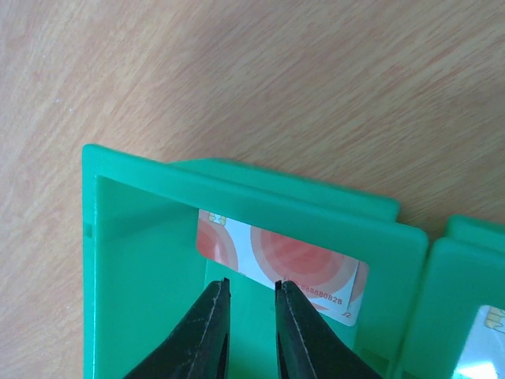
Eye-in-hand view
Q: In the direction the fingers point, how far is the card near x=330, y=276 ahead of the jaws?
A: roughly 4.0 cm
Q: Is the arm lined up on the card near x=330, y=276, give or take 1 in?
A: no
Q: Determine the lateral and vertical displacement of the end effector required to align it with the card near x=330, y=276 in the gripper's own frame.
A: 3.6 cm right, then 2.7 cm down
